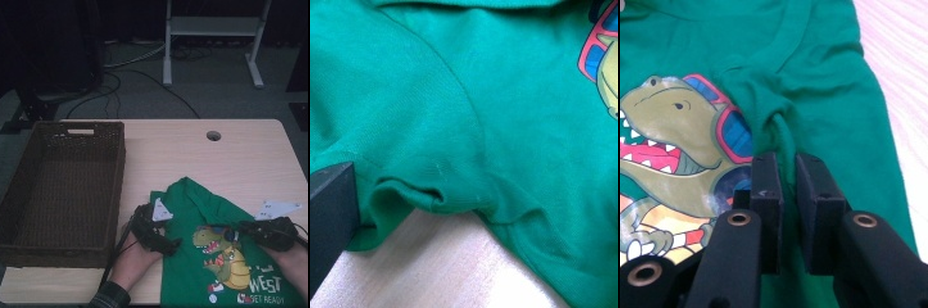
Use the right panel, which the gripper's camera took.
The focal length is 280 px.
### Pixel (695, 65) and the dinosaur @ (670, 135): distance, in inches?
Best guess: 2.2 inches.

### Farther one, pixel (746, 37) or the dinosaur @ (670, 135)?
I'd go with pixel (746, 37).

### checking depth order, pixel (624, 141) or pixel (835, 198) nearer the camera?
Looks like pixel (835, 198).

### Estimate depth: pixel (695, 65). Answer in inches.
It's about 7.2 inches away.

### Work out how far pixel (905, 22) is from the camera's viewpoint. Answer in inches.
Somewhere near 9.1 inches.

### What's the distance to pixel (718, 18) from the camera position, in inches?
About 8.0 inches.

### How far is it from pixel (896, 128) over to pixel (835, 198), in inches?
Estimated: 4.9 inches.

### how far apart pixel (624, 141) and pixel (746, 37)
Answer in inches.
That's roughly 4.3 inches.

